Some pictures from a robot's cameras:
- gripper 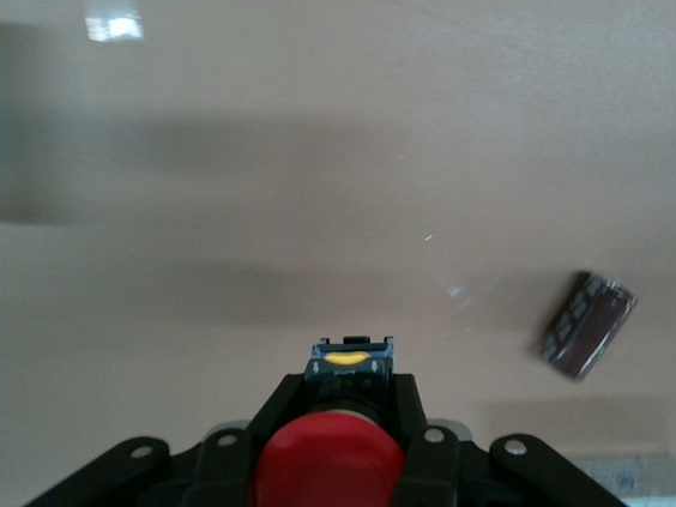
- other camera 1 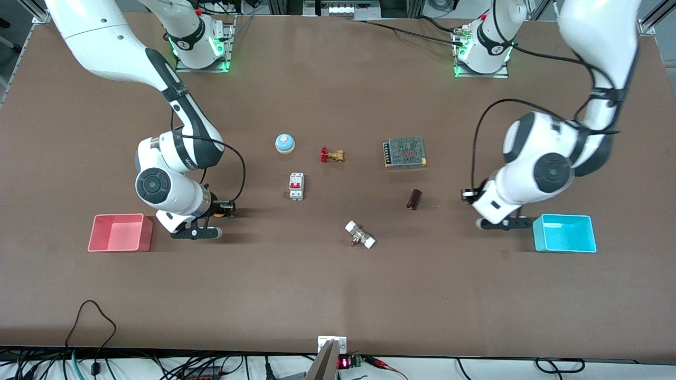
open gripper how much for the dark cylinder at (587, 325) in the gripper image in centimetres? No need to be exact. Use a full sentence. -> The dark cylinder at (587, 325) in the gripper image has a width of 3 cm.
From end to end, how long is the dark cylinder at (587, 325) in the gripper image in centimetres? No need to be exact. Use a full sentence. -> A ruler laid along the dark cylinder at (587, 325) in the gripper image would read about 6 cm.
